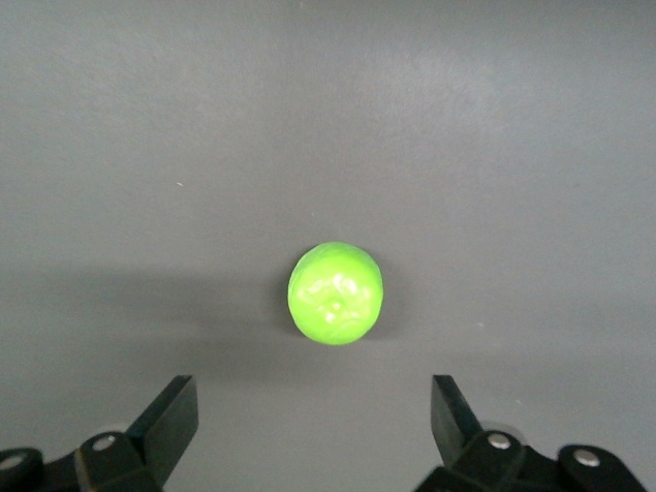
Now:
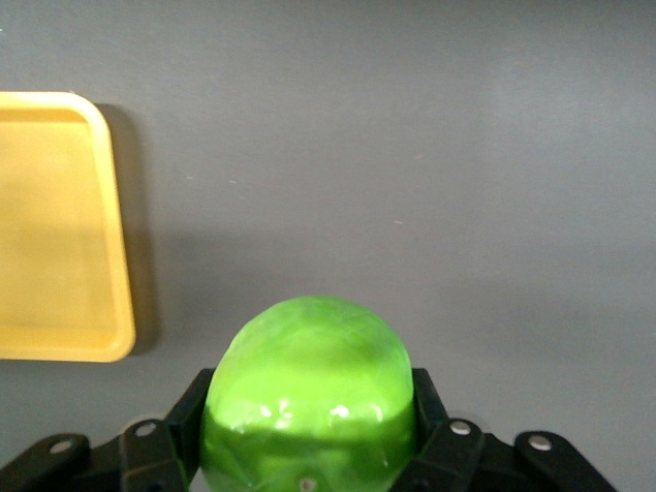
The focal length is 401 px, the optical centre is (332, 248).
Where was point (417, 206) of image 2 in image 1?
[200, 166]
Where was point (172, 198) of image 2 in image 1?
out of view
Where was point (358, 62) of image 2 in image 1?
out of view
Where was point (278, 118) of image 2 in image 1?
[32, 53]
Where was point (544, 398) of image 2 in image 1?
[363, 402]
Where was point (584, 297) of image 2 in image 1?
[398, 280]
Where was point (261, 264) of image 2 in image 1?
[19, 230]
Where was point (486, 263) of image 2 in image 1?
[283, 236]
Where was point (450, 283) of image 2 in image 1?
[244, 260]
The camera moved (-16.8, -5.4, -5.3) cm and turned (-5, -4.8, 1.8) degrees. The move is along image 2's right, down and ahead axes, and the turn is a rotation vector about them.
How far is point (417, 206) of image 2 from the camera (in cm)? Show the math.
Same point in image 1: (200, 166)
Lens distortion: small
With the camera's turn undone = (200, 166) rotated by (5, 4.8, -1.8) degrees = (231, 135)
Disparity in x = 231 - 417 = -186 px
Pixels from centre = 231 - 332 = -101 px
Depth = (focal length * move right - pixels from centre * move ahead) / disparity = (401 * (-16.8) - (-101) * (-5.3)) / (-186) = (-6736.8 - 535.3) / (-186) = -7272.1 / (-186) = 39.1 cm
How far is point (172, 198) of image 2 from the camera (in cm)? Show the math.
Same point in image 1: out of view, so can't triangulate
Depth by eye: about 40.0 cm
